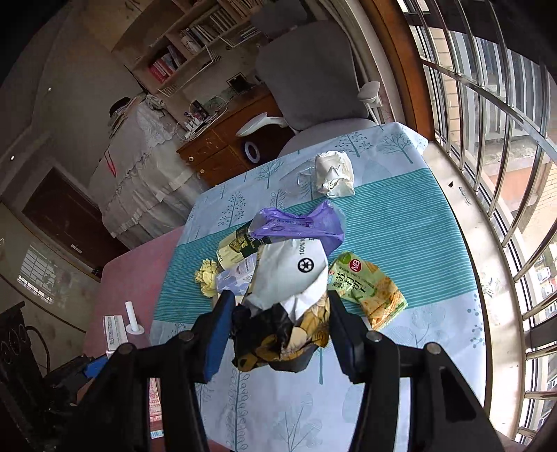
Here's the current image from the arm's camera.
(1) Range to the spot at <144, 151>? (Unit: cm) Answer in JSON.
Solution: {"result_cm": 122.1}
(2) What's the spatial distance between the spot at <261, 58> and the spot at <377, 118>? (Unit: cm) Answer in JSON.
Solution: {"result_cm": 61.8}
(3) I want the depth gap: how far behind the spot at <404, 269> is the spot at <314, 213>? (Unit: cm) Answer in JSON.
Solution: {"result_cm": 8.3}
